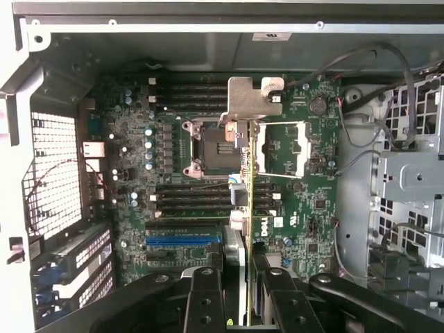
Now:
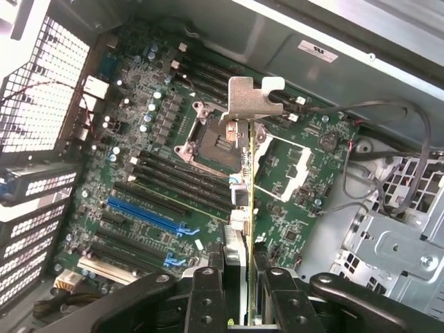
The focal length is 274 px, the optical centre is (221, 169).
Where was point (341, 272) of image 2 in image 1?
[381, 218]
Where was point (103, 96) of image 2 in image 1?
[102, 154]
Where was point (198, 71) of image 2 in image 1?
[174, 95]
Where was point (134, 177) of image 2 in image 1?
[160, 212]
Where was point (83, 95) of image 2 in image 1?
[86, 161]
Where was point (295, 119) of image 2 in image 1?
[278, 100]
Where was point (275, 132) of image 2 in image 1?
[267, 119]
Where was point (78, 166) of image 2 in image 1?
[108, 223]
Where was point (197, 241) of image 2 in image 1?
hidden
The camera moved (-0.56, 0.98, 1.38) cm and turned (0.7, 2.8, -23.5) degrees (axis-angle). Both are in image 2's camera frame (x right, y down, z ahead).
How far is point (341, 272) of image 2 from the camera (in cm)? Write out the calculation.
In image 1: (381, 218)
Lens distortion: small
Without the rotation = (381, 218) rotated by (-0.7, -2.8, 23.5) degrees = (332, 276)
Parallax in x = 332 - 341 = -9 px, too small to triangulate
Depth by eye: about 34.9 cm
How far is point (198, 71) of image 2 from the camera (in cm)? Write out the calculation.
In image 1: (174, 95)
Lens distortion: small
Without the rotation = (174, 95) rotated by (-0.7, -2.8, 23.5) degrees = (194, 83)
Parallax in y = 83 - 71 = 12 px
Pixels from centre = 83 - 169 = -86 px
Depth = (focal length * move down - pixels from centre * move ahead) / parallax = (274 * 0.98 - (-86) * 1.38) / 12 = (268.52 - (-118.68)) / 12 = 387.2 / 12 = 32.3 cm
